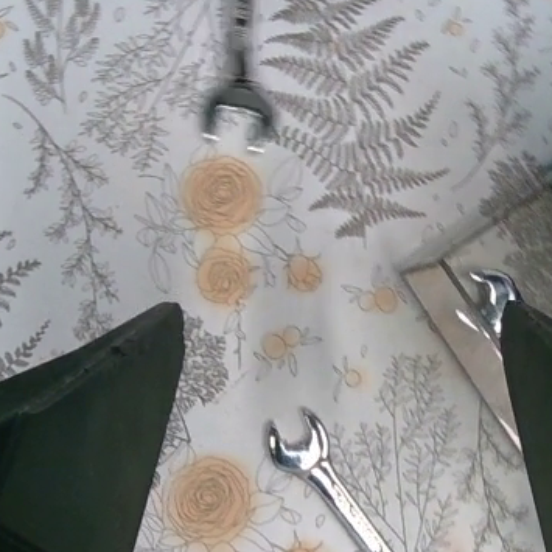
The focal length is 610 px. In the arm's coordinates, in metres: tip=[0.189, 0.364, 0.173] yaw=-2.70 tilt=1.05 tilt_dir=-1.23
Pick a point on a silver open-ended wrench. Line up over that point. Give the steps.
Silver open-ended wrench: pixel (303, 457)
Spot straight below the gripper: (289, 330)
Offset right in the picture ≈ 0.008 m
Offset up in the picture ≈ -0.061 m
Picture right, in the arm's axes = (cos(yaw), sin(yaw)) = (cos(-2.70), sin(-2.70)) = (-0.904, -0.427)
Picture up, in the arm's axes = (-sin(yaw), cos(yaw)) = (0.427, -0.904)
Move = offset right × picture right + offset up × picture up = 0.008 × (-0.904, -0.427) + (-0.061) × (0.427, -0.904) = (-0.033, 0.052) m
Goal = tip + move = (0.189, 0.364) + (-0.033, 0.052) = (0.156, 0.416) m
Length of the move = √((-0.033)² + 0.052²) = 0.062 m
Lined up to begin with (within 0.02 m)? 0.062 ≥ 0.02, so no
